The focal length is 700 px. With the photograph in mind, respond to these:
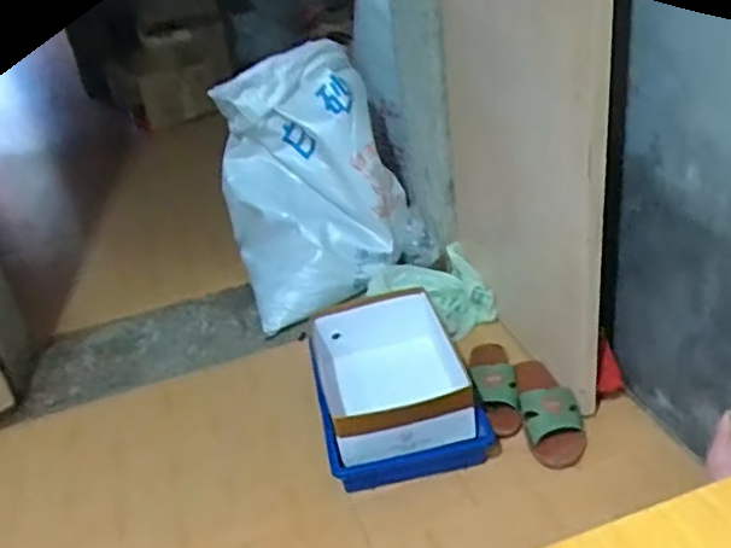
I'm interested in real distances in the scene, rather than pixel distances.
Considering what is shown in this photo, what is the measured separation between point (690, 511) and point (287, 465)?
79.7cm

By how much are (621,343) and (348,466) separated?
1.550 feet

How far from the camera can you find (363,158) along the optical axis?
136.6 centimetres

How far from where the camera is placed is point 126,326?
1.35 meters

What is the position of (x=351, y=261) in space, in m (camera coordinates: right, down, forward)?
(-0.028, -0.025, 1.407)

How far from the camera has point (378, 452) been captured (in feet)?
3.32

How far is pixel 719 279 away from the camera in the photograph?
88.0 cm

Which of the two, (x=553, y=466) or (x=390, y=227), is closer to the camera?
(x=553, y=466)

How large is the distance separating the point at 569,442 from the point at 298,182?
71.0 centimetres

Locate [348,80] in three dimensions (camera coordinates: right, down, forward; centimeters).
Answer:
(-3.4, -37.4, 135.2)

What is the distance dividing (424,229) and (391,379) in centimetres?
39.9

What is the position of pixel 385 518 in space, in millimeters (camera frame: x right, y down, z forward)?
(28, 342, 979)

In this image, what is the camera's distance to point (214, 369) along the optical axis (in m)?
1.30

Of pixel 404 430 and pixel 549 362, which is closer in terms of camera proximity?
pixel 404 430

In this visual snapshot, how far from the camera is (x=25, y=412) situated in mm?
1198

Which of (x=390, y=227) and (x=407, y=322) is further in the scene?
(x=390, y=227)

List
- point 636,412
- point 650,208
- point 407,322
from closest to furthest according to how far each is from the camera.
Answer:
point 650,208, point 636,412, point 407,322

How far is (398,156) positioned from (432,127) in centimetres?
25.9

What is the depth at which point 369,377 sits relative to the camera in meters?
1.18

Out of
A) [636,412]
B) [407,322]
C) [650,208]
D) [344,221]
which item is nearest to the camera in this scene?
[650,208]

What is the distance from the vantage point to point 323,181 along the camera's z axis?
140.2cm

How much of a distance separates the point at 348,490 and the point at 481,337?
0.38m

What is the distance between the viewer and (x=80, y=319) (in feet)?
4.78
